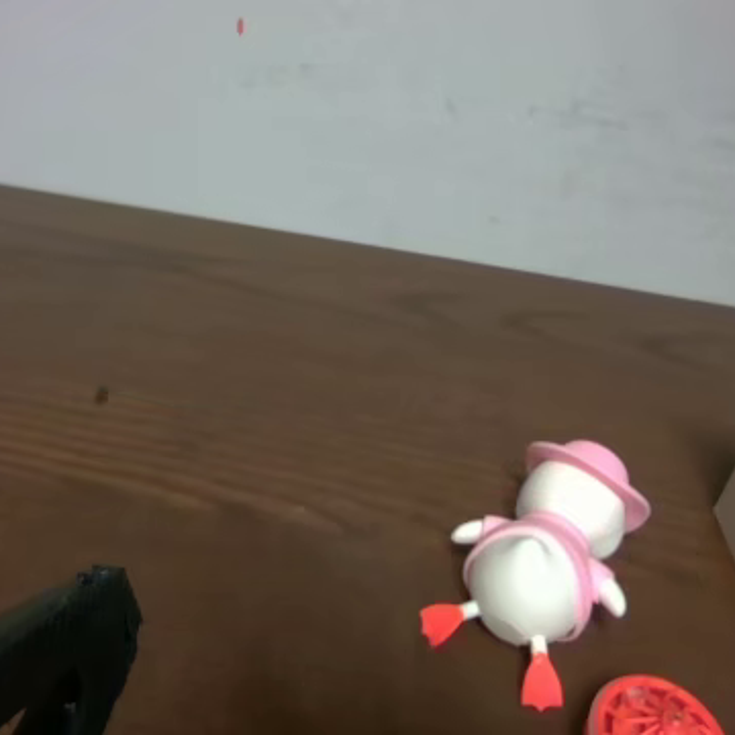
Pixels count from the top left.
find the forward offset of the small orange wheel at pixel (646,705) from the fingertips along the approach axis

9.3 centimetres

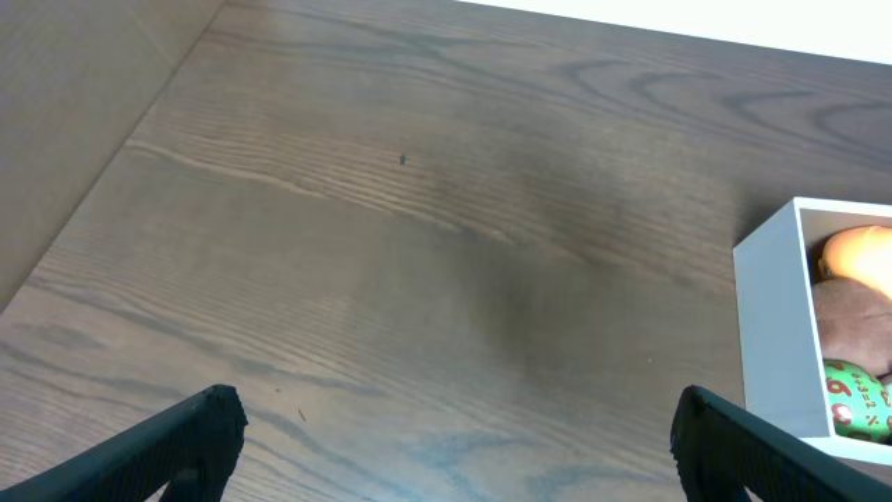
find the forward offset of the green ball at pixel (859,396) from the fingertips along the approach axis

17.1 centimetres

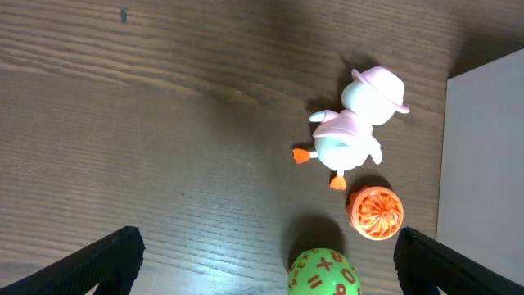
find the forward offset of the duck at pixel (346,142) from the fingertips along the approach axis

14.1 centimetres

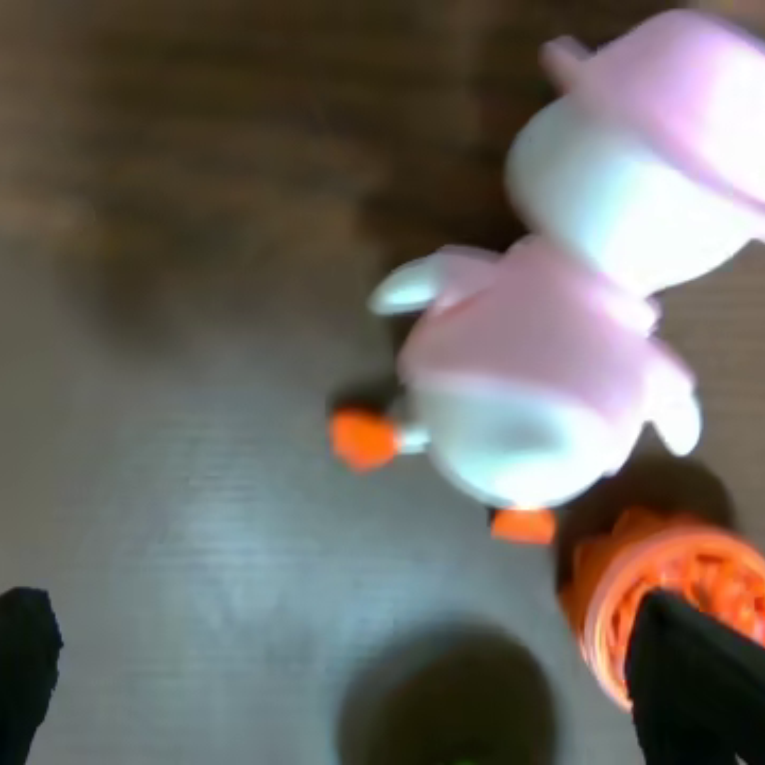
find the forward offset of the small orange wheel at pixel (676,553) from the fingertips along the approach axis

6.3 centimetres

